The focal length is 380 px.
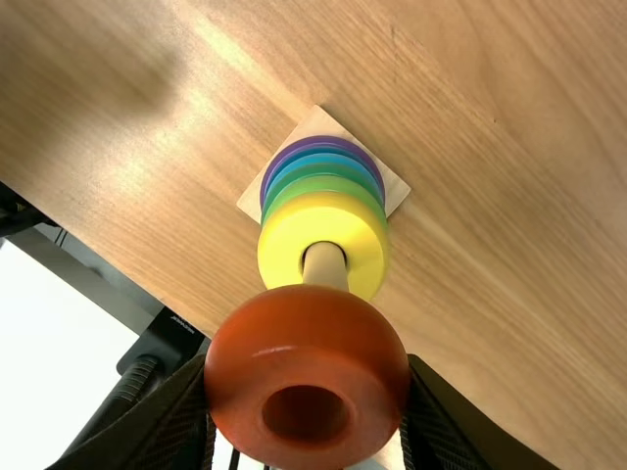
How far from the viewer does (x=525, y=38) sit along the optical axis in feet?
0.771

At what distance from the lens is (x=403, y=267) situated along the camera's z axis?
0.286 metres

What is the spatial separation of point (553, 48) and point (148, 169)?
27.8 cm

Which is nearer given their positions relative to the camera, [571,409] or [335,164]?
[335,164]

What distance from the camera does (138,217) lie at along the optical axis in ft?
0.920

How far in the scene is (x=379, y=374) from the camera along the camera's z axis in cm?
7.4

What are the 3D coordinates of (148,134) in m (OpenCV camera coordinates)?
(-0.110, -0.071, 0.262)

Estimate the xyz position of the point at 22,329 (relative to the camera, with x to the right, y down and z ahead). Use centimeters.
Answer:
(-24.0, 7.8, 31.7)

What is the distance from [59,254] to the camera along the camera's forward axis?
1.028ft

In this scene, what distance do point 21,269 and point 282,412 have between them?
0.309m

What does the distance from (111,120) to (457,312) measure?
11.40 inches

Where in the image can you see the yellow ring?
[281,237]

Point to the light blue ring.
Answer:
[315, 160]

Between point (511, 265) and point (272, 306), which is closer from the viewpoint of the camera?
point (272, 306)

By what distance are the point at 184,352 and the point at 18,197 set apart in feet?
0.591

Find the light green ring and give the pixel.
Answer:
[323,184]

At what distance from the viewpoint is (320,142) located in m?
0.218

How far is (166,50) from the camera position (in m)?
0.245

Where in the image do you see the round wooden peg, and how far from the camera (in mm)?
(325, 266), 123 mm

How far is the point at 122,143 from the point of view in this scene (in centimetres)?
26.4

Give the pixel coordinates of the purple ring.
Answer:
(319, 140)

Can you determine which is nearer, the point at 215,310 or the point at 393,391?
the point at 393,391
